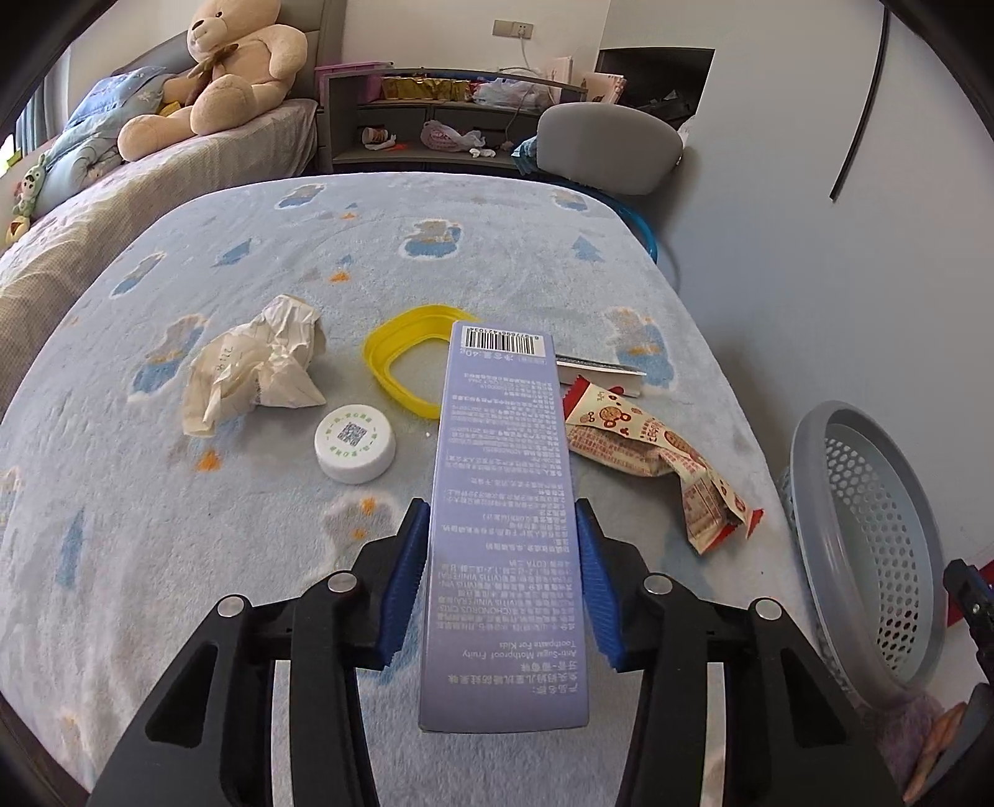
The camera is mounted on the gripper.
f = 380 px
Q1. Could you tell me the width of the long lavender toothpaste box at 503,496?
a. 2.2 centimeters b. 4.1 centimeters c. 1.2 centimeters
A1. b

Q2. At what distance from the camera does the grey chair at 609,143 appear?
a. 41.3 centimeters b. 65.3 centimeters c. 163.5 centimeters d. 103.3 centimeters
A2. b

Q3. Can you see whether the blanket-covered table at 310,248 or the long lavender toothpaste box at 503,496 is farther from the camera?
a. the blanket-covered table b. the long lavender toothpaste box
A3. a

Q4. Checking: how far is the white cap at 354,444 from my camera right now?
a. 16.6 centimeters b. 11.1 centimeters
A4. a

